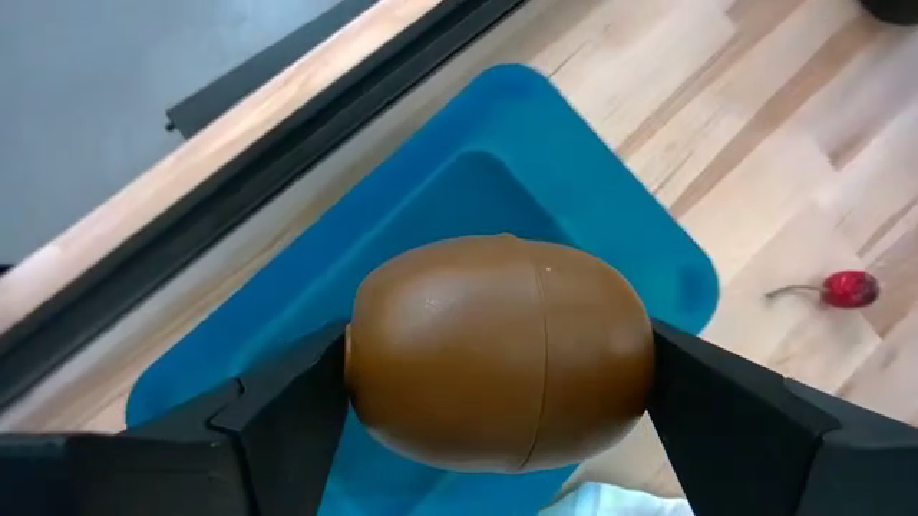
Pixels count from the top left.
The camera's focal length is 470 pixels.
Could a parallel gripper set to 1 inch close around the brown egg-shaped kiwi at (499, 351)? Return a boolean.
false

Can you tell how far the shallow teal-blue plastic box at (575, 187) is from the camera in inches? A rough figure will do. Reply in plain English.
I'd estimate 8 inches.

